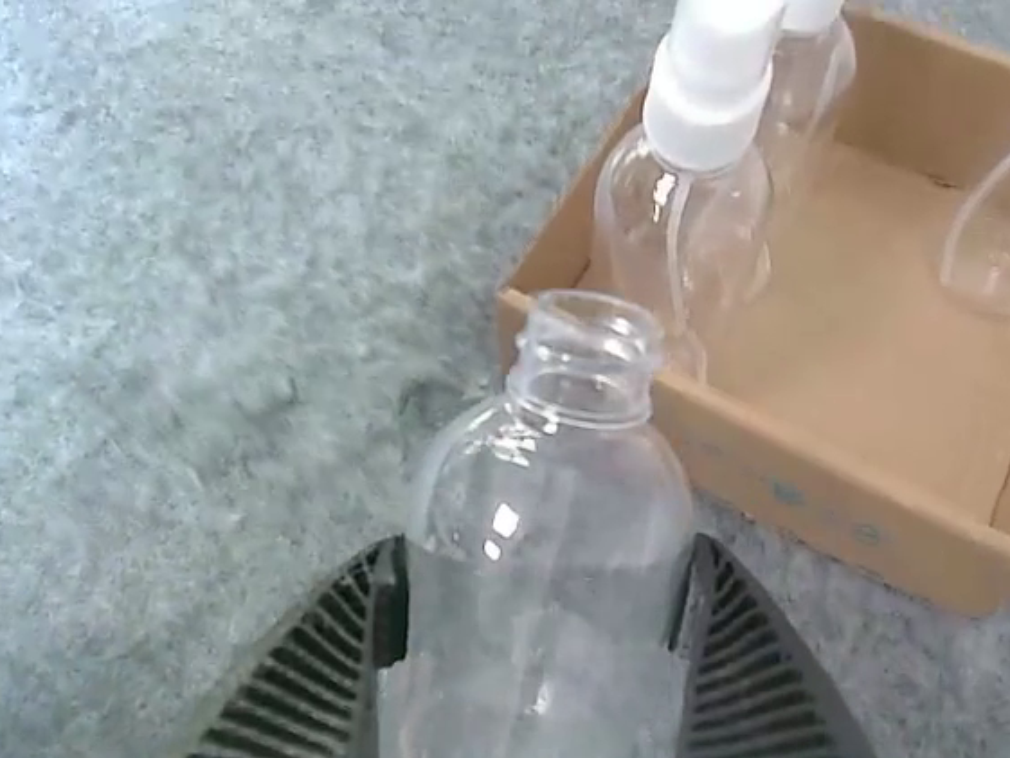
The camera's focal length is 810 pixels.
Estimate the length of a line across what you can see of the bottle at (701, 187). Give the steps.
Physical span ≈ 4.2 cm
Edges: (599, 182), (770, 192)
Span in pixels = √((770 − 599)² + (192 − 182)²) = 171 px
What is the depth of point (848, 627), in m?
0.23
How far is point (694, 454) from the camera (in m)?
0.23
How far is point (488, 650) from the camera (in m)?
0.13
